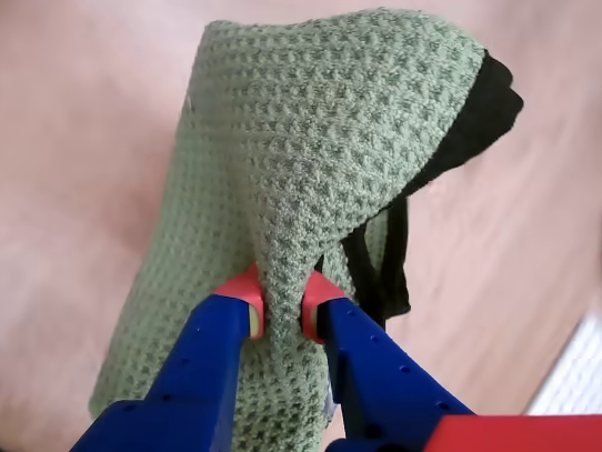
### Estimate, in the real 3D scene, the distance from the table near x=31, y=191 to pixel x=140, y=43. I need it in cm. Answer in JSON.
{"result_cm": 8.7}

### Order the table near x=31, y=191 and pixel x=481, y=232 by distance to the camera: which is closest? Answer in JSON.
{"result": "table near x=31, y=191"}

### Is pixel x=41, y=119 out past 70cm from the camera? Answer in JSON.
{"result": false}

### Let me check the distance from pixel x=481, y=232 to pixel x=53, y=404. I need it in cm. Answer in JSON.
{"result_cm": 28.2}

